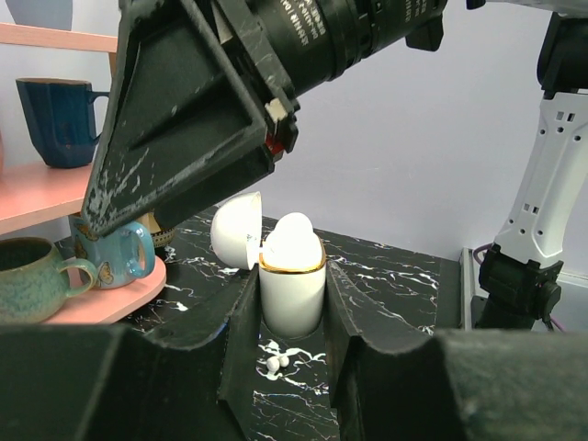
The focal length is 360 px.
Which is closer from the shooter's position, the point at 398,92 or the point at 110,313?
the point at 110,313

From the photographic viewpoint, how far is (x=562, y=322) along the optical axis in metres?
0.579

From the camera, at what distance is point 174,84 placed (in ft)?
0.440

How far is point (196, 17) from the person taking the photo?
0.121 meters

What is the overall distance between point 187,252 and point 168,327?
0.645 meters

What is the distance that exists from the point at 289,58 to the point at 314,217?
746 mm

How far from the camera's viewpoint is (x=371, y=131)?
79.1 centimetres

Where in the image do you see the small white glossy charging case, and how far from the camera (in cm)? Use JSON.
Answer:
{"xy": [292, 294], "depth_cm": 11.1}

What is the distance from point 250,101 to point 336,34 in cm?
7.7

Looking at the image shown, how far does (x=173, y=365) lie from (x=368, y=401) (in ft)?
0.109

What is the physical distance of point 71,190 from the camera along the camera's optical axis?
0.415 meters

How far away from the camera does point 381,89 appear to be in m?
0.754

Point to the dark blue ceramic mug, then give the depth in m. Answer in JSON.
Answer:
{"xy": [53, 119], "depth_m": 0.451}

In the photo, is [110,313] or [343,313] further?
[110,313]

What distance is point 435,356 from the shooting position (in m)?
0.037

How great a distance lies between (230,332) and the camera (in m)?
0.077

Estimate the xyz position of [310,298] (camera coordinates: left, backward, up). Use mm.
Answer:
(-5, -113, -23)

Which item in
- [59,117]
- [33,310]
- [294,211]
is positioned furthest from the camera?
[294,211]

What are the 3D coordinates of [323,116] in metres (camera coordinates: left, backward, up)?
(-0.065, -0.817, 0.246)

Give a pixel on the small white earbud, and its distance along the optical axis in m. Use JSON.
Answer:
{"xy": [276, 363], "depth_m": 0.439}
